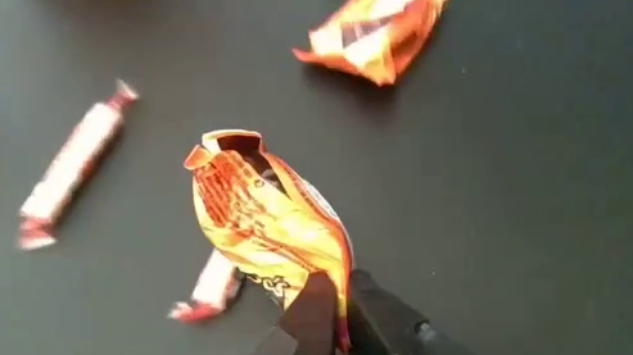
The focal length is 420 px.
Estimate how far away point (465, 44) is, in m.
0.204
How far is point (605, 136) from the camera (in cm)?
17.2
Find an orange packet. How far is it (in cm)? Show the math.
Position in the image: (270, 223)
Edges: (245, 273), (320, 196)
Apparent span = √((320 − 245)² + (273 − 196)²) = 107 px
Actual span ≈ 3.0 cm
Depth = focal length × actual span ÷ apparent span = 420 × 3.0 ÷ 107 = 11.8 cm
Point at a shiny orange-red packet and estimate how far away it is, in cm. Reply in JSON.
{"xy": [367, 41], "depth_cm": 18.8}
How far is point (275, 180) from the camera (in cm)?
12.2
